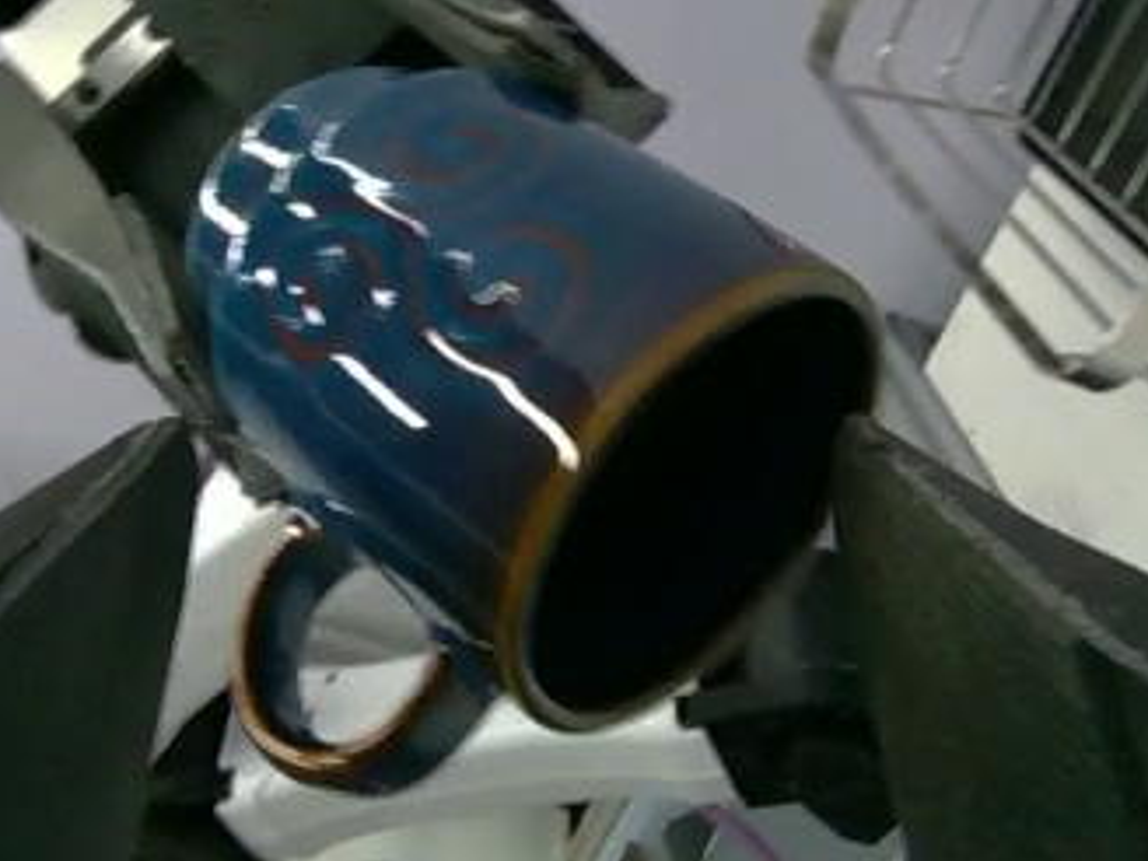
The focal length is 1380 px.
How wide is the blue cup, so I know how far to open the claw? Roughly is fine.
Answer: 75 mm.
What's the camera's distance to the blue cup? Roughly is fine.
Answer: 141 mm.
